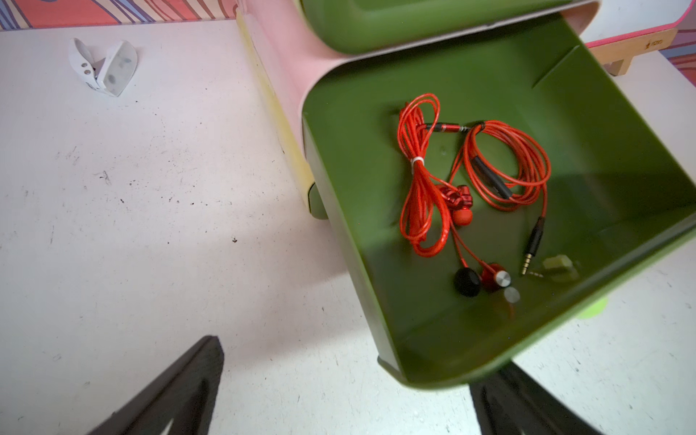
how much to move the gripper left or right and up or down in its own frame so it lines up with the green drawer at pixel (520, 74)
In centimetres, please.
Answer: You'd move 12.6 centimetres right and 9.2 centimetres up.
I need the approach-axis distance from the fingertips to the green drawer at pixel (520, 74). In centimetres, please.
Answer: Roughly 14.0 centimetres ahead of the tips.
